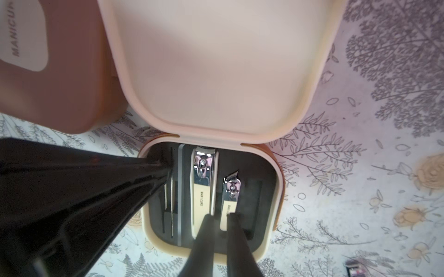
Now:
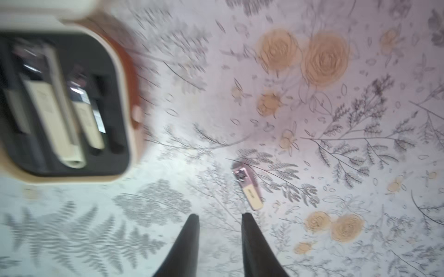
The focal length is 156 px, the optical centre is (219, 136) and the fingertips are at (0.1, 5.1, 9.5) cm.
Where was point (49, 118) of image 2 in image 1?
[199, 209]
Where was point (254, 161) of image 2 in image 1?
[372, 262]
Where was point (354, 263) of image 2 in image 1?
out of view
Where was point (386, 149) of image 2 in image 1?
out of view
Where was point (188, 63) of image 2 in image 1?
[331, 170]
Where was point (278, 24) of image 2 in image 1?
out of view
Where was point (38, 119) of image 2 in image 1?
[187, 206]
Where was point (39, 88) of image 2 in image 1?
[201, 189]
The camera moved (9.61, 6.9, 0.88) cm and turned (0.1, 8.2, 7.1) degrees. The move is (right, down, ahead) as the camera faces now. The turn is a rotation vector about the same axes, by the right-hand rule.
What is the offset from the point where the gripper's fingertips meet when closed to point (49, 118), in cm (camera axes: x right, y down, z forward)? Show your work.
Match in image 1: (199, 209)
Lens distortion: small
Corrected for the turn = (199, 209) rotated by (-0.1, -8.2, -7.1) degrees = (185, 215)
Disparity in x = 185 − 49 = 136 px
Pixels from centre = 185 − 219 = -34 px
Depth = (focal length × move right − pixels from centre × move ahead) ÷ disparity = (156 × 9.61 − (-34) × 0.88) ÷ 136 = (1499.16 − (-29.92)) ÷ 136 = 1529.08 ÷ 136 = 11.2 cm
Right of the camera = (x − centre x) × depth ÷ focal length = (49 − 219) × 11.2 ÷ 156 = -12.2 cm
Down from the camera = (y − centre y) × depth ÷ focal length = (118 − 136) × 11.2 ÷ 156 = -1.3 cm
Offset = (right, down, depth) − fingertips = (-12.2, -1.3, 11.2) − (0.1, 5.1, 9.5) = (-12.3, -6.4, 1.7) cm
Between the fingers? no
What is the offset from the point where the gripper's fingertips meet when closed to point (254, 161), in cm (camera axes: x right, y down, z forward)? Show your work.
Match in image 1: (372, 262)
Lens distortion: small
Corrected for the turn = (372, 262) rotated by (-0.1, -8.2, -7.1) degrees = (346, 231)
Disparity in x = 346 − 254 = 92 px
Pixels from centre = 346 − 219 = 127 px
Depth = (focal length × move right − pixels from centre × move ahead) ÷ disparity = (156 × 9.61 − 127 × 0.88) ÷ 92 = (1499.16 − 111.76) ÷ 92 = 1387.4 ÷ 92 = 15.1 cm
Right of the camera ≈ 3.4 cm
Down from the camera ≈ 2.2 cm
Offset = (right, down, depth) − fingertips = (3.4, 2.2, 15.1) − (0.1, 5.1, 9.5) = (3.3, -2.9, 5.6) cm
Between the fingers? no
